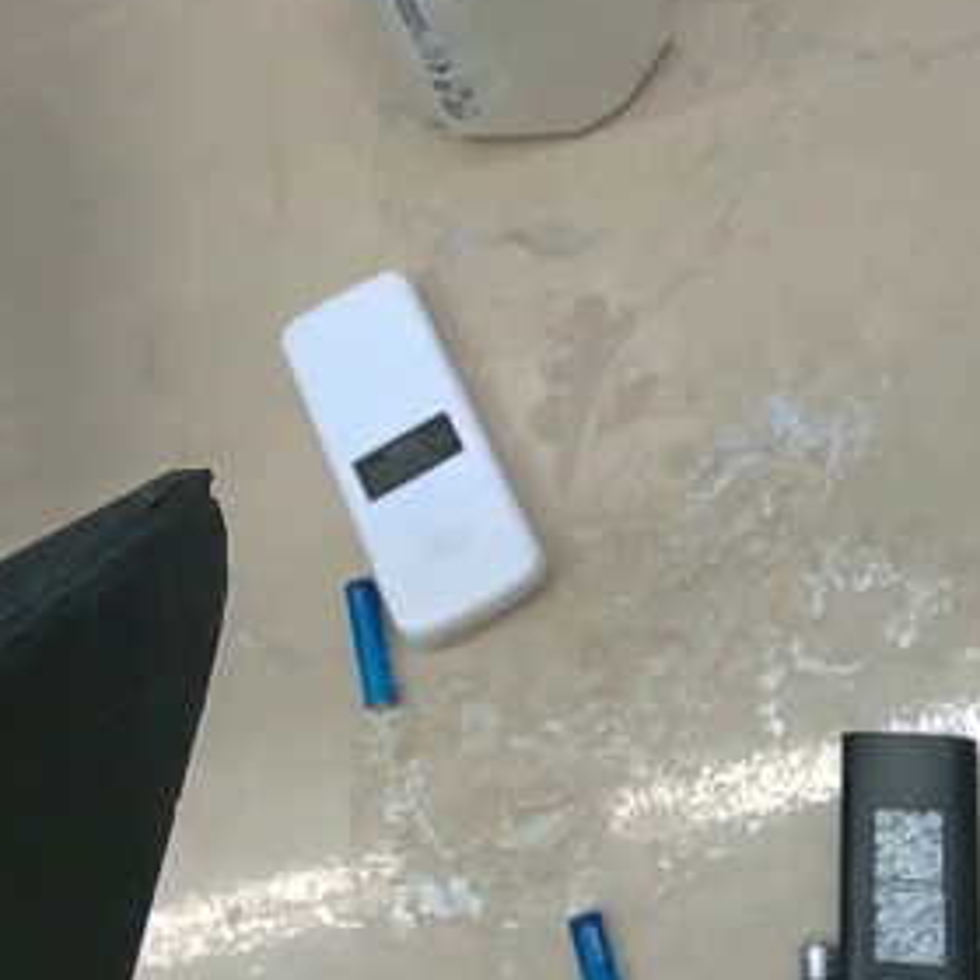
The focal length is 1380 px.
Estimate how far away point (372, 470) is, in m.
0.468
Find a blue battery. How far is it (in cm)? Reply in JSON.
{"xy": [596, 974], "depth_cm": 39.9}
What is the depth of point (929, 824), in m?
0.394
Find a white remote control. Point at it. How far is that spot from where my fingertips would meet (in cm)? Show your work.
Where the fingertips would meet: at (616, 498), depth: about 14.9 cm
White remote control: at (449, 540), depth: about 45.3 cm
Forward = object depth - fingertip depth = 45.3 - 14.9 = 30.4 cm
Right of the fingertips: about -5.8 cm
Down from the fingertips: about 5.0 cm
Total distance = sqrt(forward^2 + right^2 + down^2) = sqrt(30.4^2 + (-5.8)^2 + 5.0^2) = 31.3 cm
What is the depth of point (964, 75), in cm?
51.3
